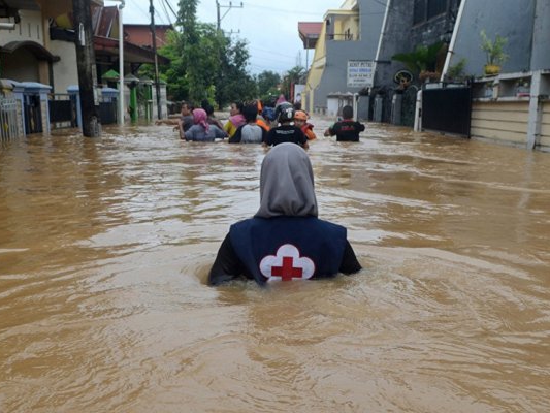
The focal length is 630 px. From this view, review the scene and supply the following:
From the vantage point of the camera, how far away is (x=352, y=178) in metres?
9.80

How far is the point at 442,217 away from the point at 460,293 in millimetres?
2692

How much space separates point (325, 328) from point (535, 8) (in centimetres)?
2036

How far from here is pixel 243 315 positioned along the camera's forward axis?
362 centimetres

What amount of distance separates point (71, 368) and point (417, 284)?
2.31 metres

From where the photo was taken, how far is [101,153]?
13937 millimetres

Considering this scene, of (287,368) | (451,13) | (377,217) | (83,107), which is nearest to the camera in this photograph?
(287,368)

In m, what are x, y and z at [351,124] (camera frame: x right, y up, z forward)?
(1.97, 2.12, 16.33)

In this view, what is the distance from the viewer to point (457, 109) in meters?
20.0

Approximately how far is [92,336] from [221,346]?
706 mm

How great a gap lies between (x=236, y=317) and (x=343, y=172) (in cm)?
707

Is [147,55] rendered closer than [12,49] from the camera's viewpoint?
No

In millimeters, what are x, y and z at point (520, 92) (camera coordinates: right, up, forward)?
(6304, 2926, 16164)

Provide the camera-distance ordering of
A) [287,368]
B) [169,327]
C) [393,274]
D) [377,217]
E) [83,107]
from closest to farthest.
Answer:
[287,368] < [169,327] < [393,274] < [377,217] < [83,107]

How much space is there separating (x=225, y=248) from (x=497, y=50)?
18.1 m

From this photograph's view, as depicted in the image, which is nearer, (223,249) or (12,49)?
(223,249)

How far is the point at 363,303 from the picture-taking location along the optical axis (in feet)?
12.5

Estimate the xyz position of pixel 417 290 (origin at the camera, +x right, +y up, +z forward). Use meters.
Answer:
(0.93, -0.55, 4.11)

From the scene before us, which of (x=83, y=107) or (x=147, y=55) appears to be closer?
(x=83, y=107)

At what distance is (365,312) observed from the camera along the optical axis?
367cm

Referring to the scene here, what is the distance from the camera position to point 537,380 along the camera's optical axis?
9.18 feet

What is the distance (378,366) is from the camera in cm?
295

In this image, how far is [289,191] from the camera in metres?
3.72
